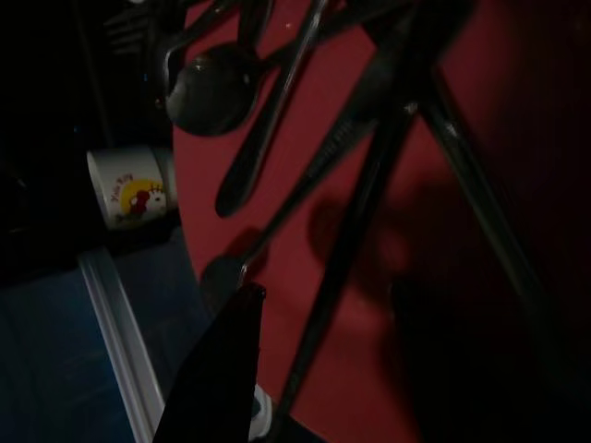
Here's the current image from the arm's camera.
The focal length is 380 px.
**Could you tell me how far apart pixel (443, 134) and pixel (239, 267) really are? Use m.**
Approximately 0.075 m.

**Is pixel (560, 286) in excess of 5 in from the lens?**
no

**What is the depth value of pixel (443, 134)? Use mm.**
Close to 80 mm.

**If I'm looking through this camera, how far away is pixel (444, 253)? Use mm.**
About 97 mm.

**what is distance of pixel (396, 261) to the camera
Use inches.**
Pixel (396, 261) sits about 4.1 in away.

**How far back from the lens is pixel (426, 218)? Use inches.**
Pixel (426, 218) sits about 3.9 in away.

